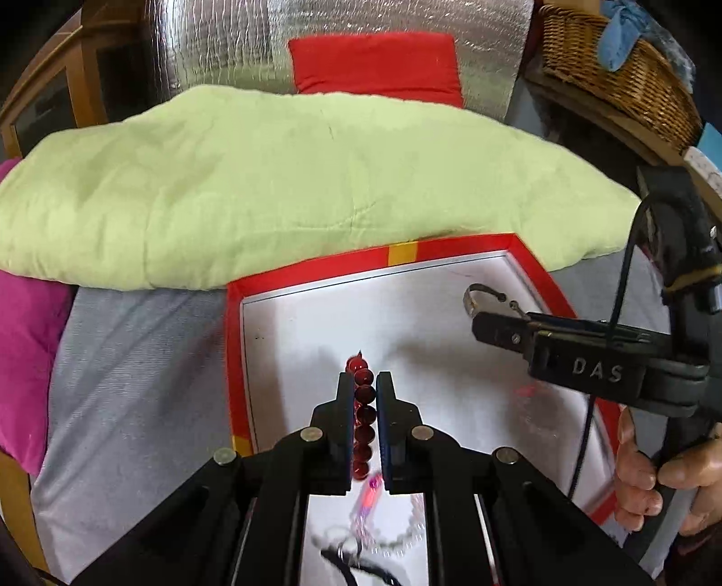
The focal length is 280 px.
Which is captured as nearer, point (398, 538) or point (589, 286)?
point (398, 538)

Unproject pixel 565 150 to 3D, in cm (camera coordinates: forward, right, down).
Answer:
(26.6, 29.6, -22.9)

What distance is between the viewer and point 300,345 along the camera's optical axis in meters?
0.193

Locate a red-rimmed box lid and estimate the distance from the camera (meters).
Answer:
(316, 266), 0.206 meters

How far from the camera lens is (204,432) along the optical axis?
0.504 ft

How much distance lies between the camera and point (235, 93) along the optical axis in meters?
0.307

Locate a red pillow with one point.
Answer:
[375, 63]

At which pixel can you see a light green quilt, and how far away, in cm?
[289,189], 17.0 cm

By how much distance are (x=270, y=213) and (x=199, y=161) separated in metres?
0.093

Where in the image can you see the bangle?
[474,295]

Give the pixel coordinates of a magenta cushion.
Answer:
[23, 361]

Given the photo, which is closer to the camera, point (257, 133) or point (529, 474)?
point (529, 474)

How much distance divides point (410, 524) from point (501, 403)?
0.338 ft

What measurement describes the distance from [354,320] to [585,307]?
25.9 cm

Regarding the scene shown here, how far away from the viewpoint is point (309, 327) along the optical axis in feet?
0.652

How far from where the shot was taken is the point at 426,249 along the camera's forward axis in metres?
0.225

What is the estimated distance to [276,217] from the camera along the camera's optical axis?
0.553 feet

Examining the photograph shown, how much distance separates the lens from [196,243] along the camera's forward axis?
0.506 feet

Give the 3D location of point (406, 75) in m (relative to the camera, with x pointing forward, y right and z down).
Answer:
(0.458, 0.106, -0.537)

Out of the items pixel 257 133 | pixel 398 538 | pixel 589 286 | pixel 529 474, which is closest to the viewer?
pixel 529 474

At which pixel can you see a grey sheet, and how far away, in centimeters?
(136,383), 16.0 centimeters

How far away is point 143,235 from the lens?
13.7 cm

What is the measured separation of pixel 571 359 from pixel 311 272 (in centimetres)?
18.0
